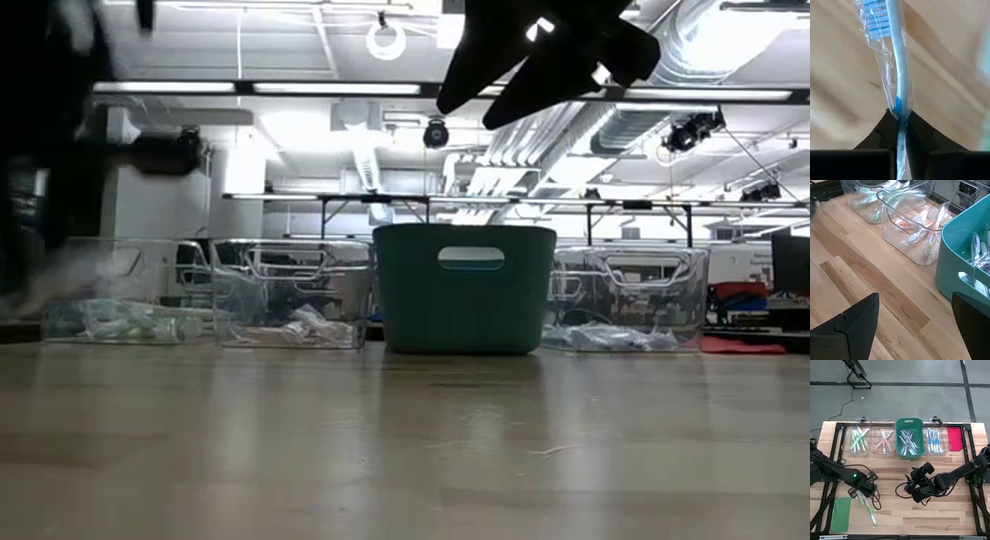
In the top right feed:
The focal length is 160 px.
Prompt: Need the farther of the spot at (916, 103) and the handle located at (899, 107) from the camera.
(A) the handle located at (899, 107) (B) the spot at (916, 103)
Response: (B)

Prompt: Need the farther of the spot at (986, 147) and the spot at (856, 11) from the camera.
(A) the spot at (986, 147) (B) the spot at (856, 11)
Response: (A)

Prompt: What's the z-distance of the spot at (924, 25) from the camera?
(A) 12.6 centimetres (B) 27.0 centimetres (C) 8.6 centimetres (D) 18.4 centimetres
Response: (A)

Prompt: Please tell me the depth of the spot at (971, 43) as seen from the camera.
(A) 12.8 centimetres (B) 8.3 centimetres
Response: (A)

Prompt: How far away from the viewer does the spot at (946, 12) sit?
(A) 12.2 centimetres (B) 6.5 centimetres
Response: (A)

Prompt: Tell me the distance from the viewpoint to the spot at (916, 88).
(A) 14.2 centimetres (B) 25.1 centimetres (C) 8.0 centimetres (D) 4.5 centimetres
Response: (A)

